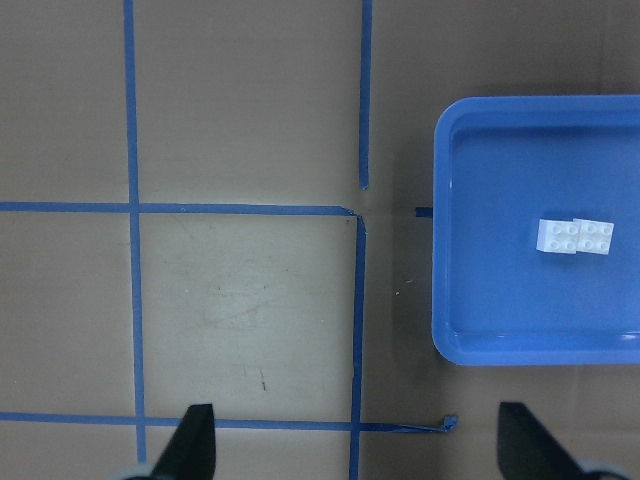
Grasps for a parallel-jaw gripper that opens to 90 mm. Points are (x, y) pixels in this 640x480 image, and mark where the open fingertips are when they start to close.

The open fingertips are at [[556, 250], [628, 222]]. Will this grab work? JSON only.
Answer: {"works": false, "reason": "finger_hits_object"}

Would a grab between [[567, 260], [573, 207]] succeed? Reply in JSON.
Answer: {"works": true}

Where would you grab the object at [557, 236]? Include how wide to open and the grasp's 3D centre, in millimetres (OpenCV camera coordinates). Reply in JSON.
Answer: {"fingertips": [[567, 260], [573, 208]], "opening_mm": 54, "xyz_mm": [255, -8, 478]}

